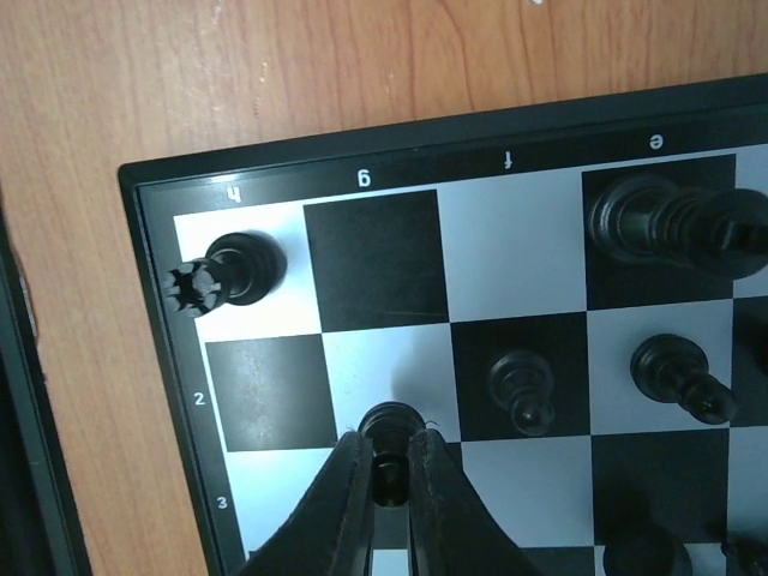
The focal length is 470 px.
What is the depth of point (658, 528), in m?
0.11
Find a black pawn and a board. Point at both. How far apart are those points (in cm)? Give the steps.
Black pawn: pixel (670, 366), depth ≈ 10.0 cm
Board: pixel (438, 249), depth ≈ 10.9 cm
Difference in the image plane ≈ 5.5 cm
Depth difference = 10.9 − 10.0 = 0.9 cm
Total distance = √(difference in the image plane² + depth difference²) = √(5.5² + 0.9²) = 5.6 cm
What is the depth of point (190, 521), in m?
0.15
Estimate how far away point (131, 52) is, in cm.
12.4
